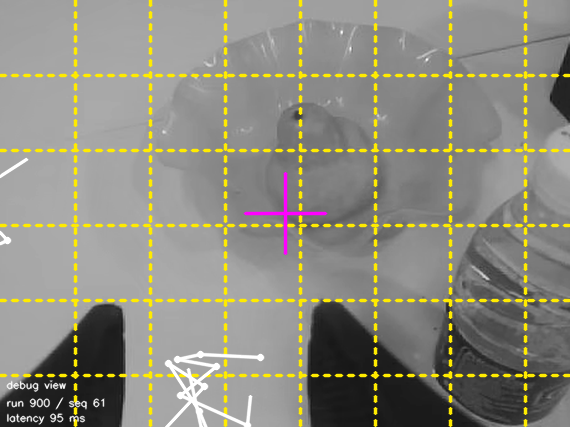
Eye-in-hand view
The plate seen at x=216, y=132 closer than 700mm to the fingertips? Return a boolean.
true
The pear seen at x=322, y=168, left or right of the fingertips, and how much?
right: 68mm
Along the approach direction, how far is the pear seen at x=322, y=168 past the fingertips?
roughly 254mm
